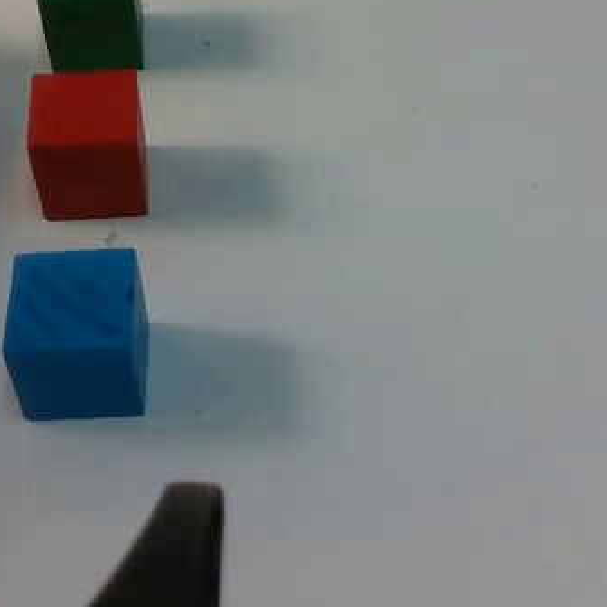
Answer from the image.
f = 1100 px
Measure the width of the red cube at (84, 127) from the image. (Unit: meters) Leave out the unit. 0.051
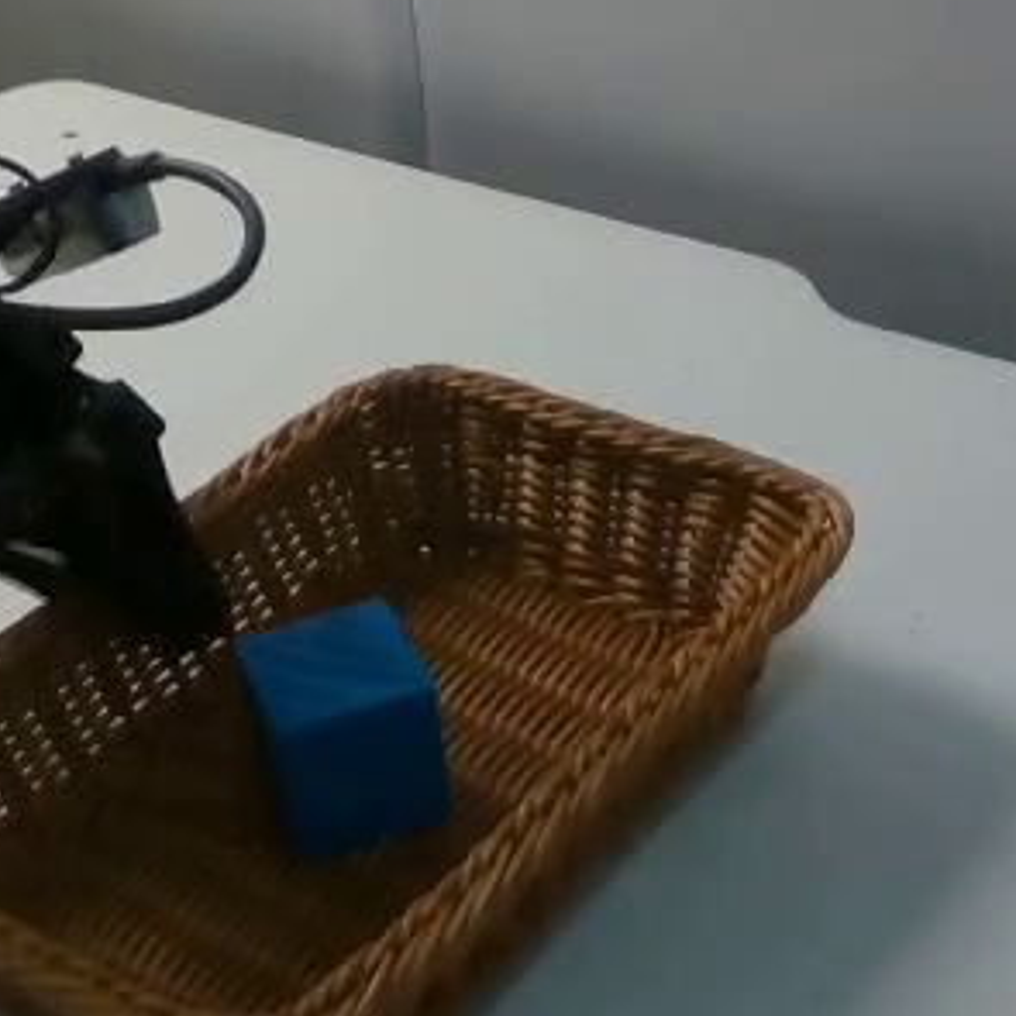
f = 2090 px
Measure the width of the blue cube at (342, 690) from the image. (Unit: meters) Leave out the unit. 0.053
